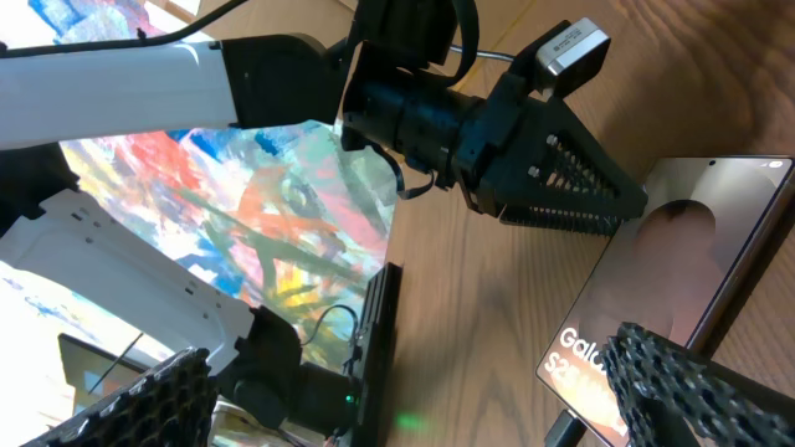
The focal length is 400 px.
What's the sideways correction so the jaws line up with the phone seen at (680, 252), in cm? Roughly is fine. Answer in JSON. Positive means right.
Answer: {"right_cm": 15}
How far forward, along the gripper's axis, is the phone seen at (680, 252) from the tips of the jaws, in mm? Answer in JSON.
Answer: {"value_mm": 116}
